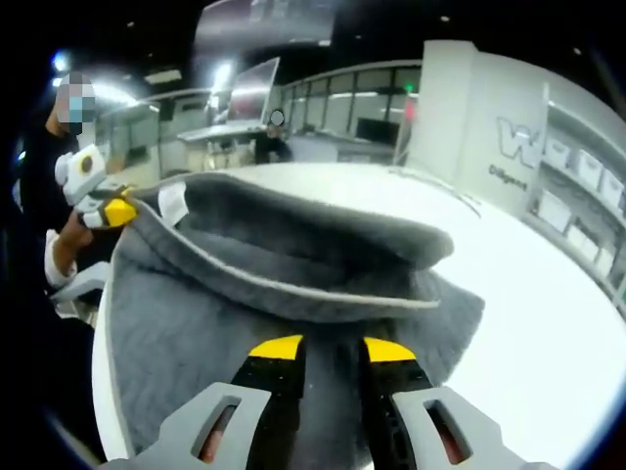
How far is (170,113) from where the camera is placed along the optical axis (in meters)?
2.792

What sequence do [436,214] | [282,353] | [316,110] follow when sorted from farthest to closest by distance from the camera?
[316,110] → [436,214] → [282,353]

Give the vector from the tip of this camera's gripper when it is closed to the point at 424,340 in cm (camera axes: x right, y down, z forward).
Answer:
(6.8, 2.1, 1.2)

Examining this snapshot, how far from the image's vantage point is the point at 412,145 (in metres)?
2.352

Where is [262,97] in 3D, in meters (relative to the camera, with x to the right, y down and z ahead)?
(-0.198, -0.460, 0.509)

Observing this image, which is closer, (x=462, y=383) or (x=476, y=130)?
(x=462, y=383)

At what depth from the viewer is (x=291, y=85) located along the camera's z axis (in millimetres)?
4350

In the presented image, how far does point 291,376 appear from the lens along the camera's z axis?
69 mm

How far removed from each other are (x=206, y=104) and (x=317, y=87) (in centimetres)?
264.0

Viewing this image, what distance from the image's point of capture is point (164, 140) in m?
2.916

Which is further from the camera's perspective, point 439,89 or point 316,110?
point 316,110

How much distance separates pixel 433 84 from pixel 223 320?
3010 mm

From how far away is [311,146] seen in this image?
7.469 ft

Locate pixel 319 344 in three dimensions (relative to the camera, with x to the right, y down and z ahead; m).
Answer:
(-0.004, 0.066, 0.127)

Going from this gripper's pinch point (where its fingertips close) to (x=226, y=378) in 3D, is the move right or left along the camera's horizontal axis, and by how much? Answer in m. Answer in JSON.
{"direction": "left", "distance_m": 0.073}

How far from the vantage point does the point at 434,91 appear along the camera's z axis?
1810 mm

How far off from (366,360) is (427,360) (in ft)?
0.258

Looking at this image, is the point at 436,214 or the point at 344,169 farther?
the point at 344,169

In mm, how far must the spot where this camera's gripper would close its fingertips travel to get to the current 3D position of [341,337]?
9

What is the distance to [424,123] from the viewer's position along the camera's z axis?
2102mm

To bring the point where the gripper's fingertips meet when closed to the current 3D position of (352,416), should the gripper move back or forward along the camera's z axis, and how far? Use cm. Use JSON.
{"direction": "back", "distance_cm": 4.3}

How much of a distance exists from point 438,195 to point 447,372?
24.68 inches

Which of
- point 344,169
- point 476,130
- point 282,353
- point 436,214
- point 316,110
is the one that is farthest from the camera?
point 316,110

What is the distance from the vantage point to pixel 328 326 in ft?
0.454

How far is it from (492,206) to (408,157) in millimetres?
2057

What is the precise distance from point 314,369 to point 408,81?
12.975 feet

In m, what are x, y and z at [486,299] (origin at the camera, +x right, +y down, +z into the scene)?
(0.204, 0.070, 0.199)
